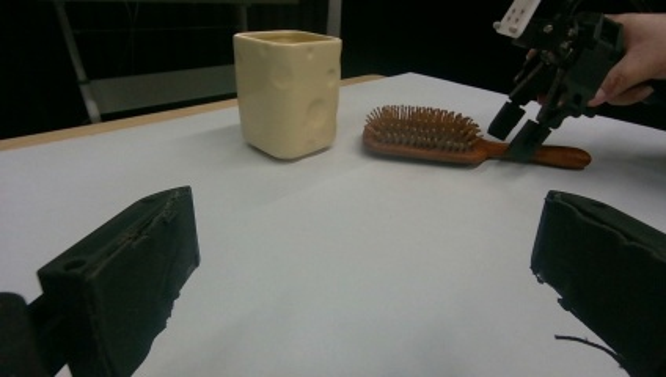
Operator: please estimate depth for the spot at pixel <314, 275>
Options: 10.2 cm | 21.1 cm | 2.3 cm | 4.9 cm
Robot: 21.1 cm
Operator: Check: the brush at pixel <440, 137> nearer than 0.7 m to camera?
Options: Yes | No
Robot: Yes
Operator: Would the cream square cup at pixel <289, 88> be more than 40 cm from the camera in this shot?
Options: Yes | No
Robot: No
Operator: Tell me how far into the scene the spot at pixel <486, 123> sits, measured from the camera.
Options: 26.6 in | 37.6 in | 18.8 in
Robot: 18.8 in
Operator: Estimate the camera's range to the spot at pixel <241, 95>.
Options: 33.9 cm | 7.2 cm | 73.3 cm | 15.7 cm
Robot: 33.9 cm
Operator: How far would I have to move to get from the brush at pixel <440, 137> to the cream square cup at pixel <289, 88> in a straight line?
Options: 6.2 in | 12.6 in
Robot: 6.2 in
